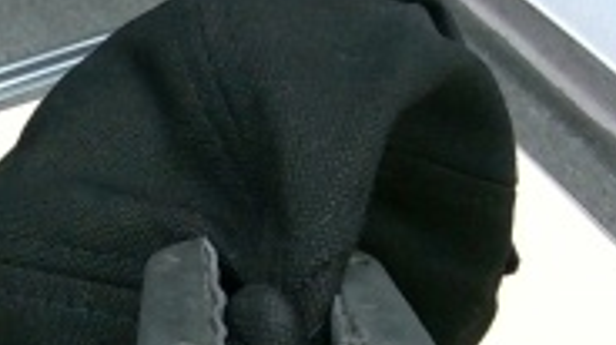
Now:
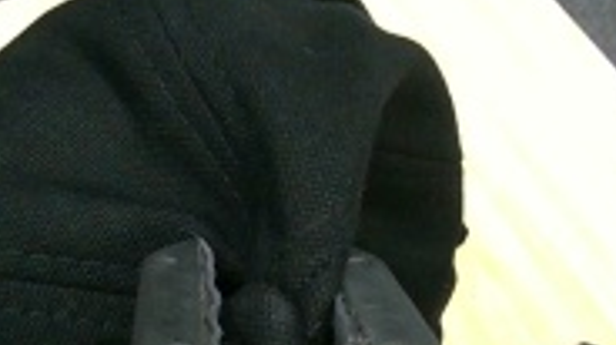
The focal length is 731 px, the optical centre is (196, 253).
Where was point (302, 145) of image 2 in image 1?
moved
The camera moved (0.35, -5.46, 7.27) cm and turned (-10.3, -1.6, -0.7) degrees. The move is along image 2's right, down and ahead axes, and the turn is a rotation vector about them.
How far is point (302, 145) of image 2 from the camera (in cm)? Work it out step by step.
In image 1: it moved, so can't triangulate
Depth ≈ 10.2 cm
